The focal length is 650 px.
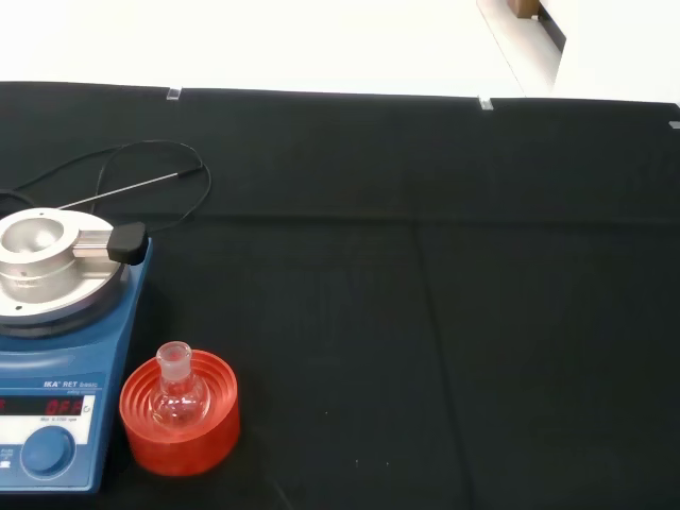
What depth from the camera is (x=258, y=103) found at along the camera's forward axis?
1.000 m

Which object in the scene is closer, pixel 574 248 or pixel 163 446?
pixel 163 446

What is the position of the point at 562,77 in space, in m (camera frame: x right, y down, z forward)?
(0.595, -0.484, 1.768)

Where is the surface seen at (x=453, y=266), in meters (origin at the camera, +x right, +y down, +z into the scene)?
(0.127, 0.012, 0.745)

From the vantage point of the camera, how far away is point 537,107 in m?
1.044

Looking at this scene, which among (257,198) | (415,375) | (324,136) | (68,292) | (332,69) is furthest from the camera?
(332,69)

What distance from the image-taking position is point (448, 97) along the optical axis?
105.1 centimetres

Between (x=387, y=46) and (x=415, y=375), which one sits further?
(x=387, y=46)

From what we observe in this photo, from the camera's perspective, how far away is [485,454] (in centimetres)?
56.4

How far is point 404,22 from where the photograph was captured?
298.1 centimetres

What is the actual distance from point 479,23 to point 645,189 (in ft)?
7.814

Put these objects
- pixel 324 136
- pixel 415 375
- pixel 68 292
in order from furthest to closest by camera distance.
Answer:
pixel 324 136, pixel 415 375, pixel 68 292

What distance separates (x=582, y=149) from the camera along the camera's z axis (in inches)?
37.61

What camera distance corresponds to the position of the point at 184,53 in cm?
258.5

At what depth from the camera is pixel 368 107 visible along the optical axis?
1011 millimetres

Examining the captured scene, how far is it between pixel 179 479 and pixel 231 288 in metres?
0.222

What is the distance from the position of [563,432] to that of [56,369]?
44.0 centimetres

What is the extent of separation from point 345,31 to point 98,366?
101.00 inches

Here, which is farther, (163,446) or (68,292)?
(68,292)

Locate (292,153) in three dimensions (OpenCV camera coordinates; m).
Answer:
(-0.069, -0.143, 0.901)

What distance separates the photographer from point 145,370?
557 mm

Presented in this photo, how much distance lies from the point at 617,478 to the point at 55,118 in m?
0.836

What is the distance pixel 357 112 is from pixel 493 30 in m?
2.255
